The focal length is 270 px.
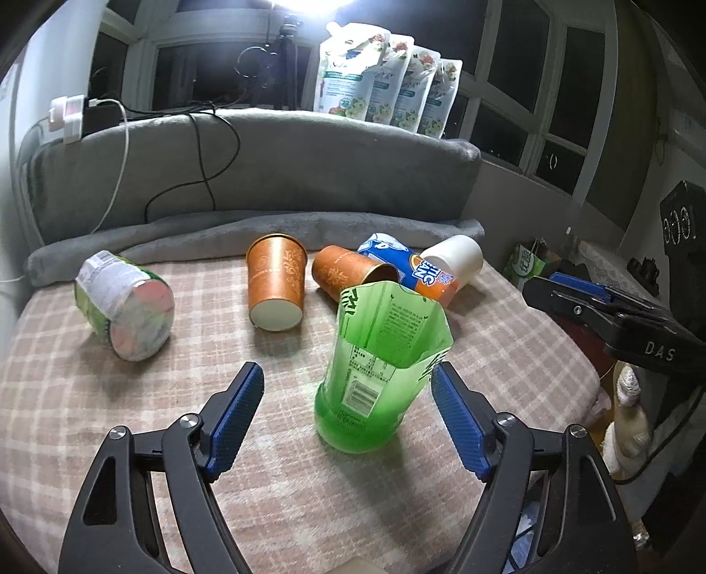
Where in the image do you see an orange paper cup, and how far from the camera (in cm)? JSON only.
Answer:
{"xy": [276, 281], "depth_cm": 24.3}

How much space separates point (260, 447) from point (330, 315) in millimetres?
165

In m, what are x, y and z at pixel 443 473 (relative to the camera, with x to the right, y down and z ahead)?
(0.076, 0.143, 0.172)

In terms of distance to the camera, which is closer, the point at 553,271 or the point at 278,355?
the point at 278,355

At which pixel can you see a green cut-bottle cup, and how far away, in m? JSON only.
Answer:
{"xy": [379, 367], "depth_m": 0.117}

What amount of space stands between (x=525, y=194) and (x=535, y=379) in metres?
0.538

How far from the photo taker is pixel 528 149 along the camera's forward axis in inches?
55.25

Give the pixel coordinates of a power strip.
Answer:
[66, 117]

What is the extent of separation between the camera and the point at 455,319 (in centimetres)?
33.4

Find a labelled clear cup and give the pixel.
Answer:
[125,305]

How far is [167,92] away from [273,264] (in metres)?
1.065

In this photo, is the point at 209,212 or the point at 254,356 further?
the point at 209,212

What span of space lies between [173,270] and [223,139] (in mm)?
185

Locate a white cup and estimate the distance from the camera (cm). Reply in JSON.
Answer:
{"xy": [456, 258], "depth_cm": 32.9}

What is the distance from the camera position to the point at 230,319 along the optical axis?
266 millimetres

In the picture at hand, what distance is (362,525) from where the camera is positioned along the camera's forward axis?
5.29 inches

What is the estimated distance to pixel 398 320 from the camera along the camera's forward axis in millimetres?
154

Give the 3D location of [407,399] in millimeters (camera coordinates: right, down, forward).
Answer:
(31, 56, 133)

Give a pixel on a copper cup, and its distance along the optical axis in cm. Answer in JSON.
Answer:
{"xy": [351, 276], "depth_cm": 26.9}

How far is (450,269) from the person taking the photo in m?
0.321

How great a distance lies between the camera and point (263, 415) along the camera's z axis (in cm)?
19.2

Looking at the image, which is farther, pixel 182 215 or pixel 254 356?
pixel 182 215

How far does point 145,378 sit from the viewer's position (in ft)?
0.607
